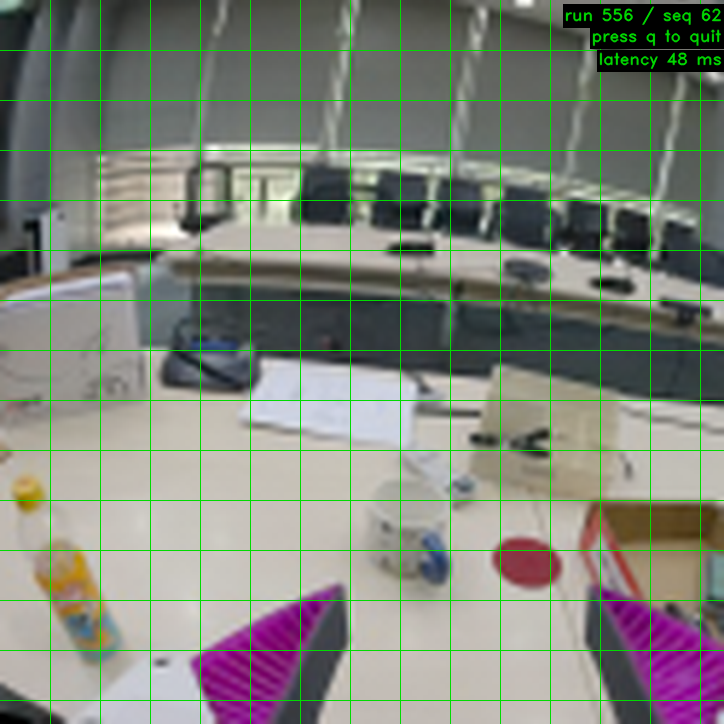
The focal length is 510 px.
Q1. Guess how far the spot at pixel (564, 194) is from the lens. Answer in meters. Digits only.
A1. 5.39

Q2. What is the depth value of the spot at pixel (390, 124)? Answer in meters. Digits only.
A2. 4.99

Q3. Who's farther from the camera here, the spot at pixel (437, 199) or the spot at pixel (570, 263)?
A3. spot at pixel (437, 199)

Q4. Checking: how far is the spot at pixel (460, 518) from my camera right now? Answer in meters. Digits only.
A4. 0.66

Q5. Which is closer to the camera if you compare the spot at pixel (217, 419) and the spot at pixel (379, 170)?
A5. spot at pixel (217, 419)

